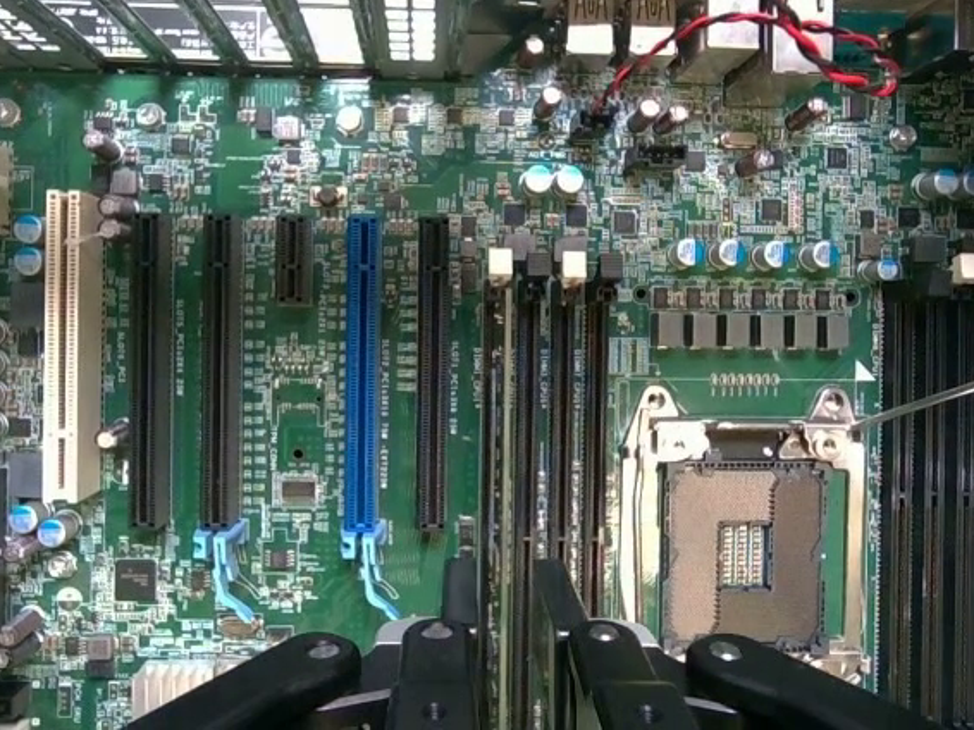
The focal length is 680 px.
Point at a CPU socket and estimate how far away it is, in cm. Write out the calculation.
Location: (745, 544)
Endpoints: (620, 532), (864, 532)
Size in pixels = 864 - 620 = 244 px
True size ≈ 7.8 cm
Depth = focal length × true size / size in pixels = 680 × 7.8 / 244 = 21.7 cm
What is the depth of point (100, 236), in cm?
19.0
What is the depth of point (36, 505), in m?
0.194
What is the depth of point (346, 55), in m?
0.191
